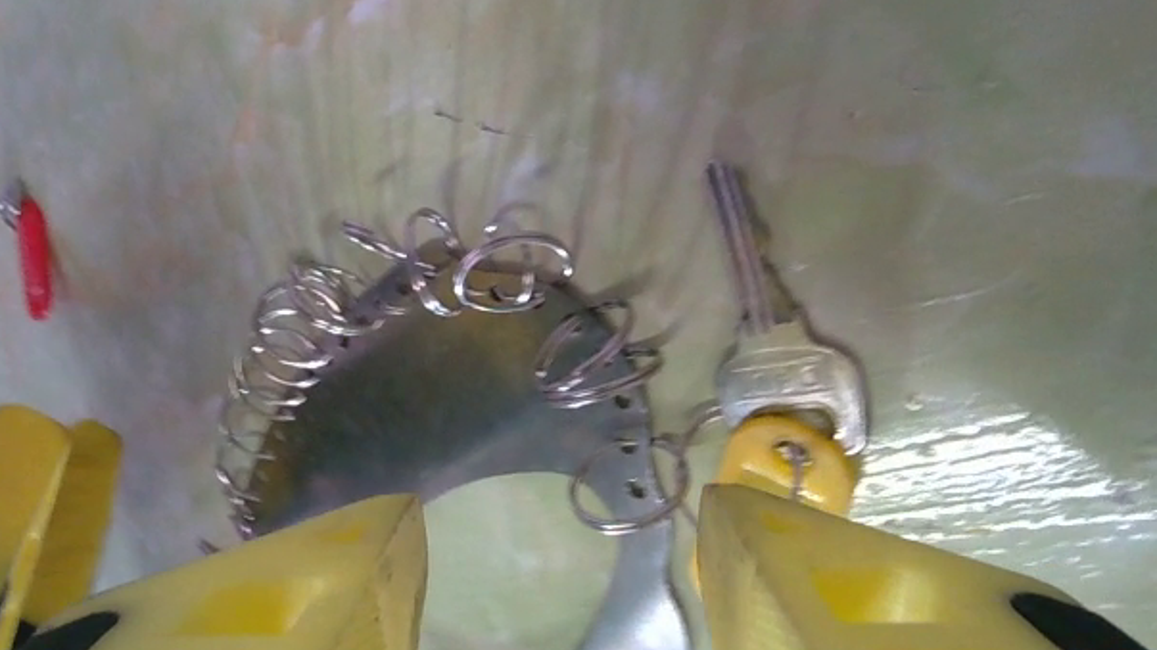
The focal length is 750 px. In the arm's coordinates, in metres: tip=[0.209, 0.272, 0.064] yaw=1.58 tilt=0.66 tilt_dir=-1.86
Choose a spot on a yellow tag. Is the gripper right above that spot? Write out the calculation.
Yellow tag: at (783, 455)
Where the gripper would land: (735, 374)
Gap right in the image ≈ 0.011 m
Gap up in the image ≈ -0.011 m
Image right, in the arm's axes = (cos(yaw), sin(yaw)) = (cos(1.58), sin(1.58)) = (-0.009, 1.000)
Image up, in the arm's axes = (-sin(yaw), cos(yaw)) = (-1.000, -0.009)
Move = gap right · image right + gap up · image up = 0.011 · (-0.009, 1.000) + (-0.011) · (-1.000, -0.009) = (0.011, 0.011) m
New position = tip + move = (0.209, 0.272) + (0.011, 0.011) = (0.220, 0.283) m
Distance to move = √(0.011² + 0.011²) = 0.016 m
Lined up (within 0.02 m)? 0.016 < 0.02, so yes
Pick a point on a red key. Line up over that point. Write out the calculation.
Red key: at (29, 254)
Where the gripper would land: (735, 374)
Gap right in the image ≈ -0.284 m
Gap up in the image ≈ -0.015 m, ignoring height (the point only appears above the landing spot because of the viewpoint)
Image right, in the arm's axes = (cos(yaw), sin(yaw)) = (cos(1.58), sin(1.58)) = (-0.009, 1.000)
Image up, in the arm's axes = (-sin(yaw), cos(yaw)) = (-1.000, -0.009)
Move = gap right · image right + gap up · image up = -0.284 · (-0.009, 1.000) + (-0.015) · (-1.000, -0.009) = (0.018, -0.284) m
New position = tip + move = (0.209, 0.272) + (0.018, -0.284) = (0.227, -0.012) m
Distance to move = √(0.018² + (-0.284)²) = 0.285 m
Lined up before the move (within 0.02 m)? 0.285 ≥ 0.02, so no
